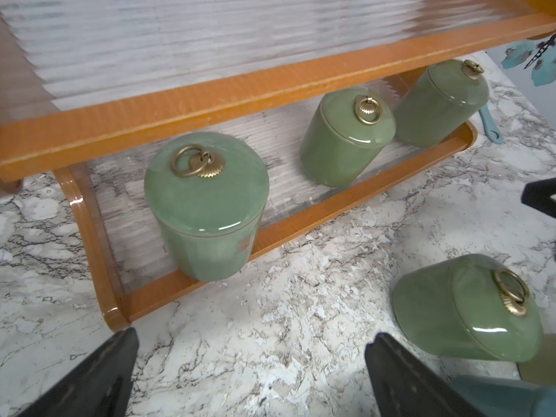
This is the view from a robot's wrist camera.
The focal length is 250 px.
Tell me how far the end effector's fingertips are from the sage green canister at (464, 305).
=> 19.0 cm
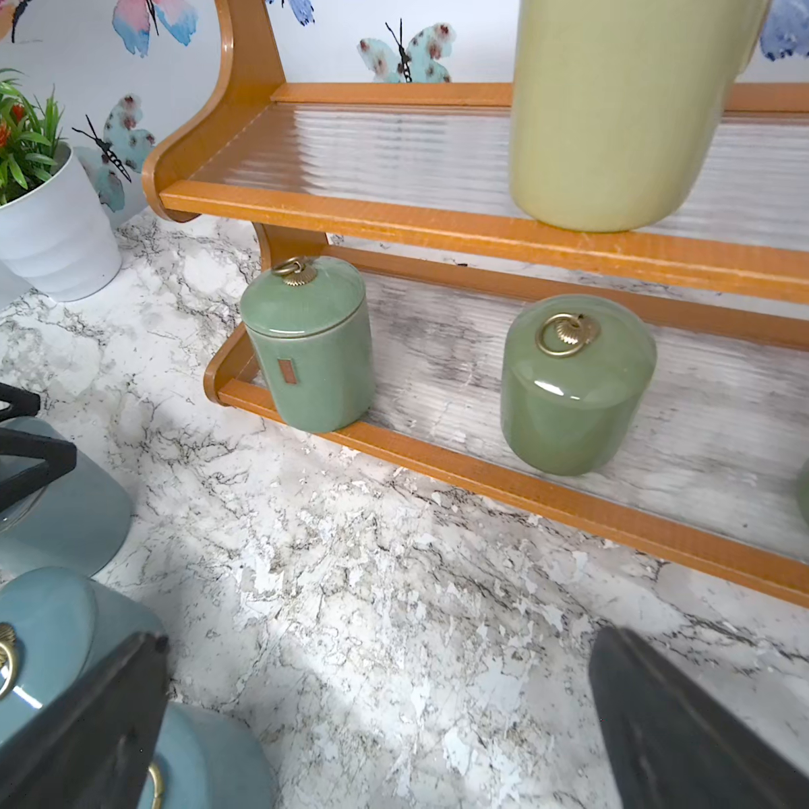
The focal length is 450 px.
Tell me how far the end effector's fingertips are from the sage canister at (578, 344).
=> 18.2 cm
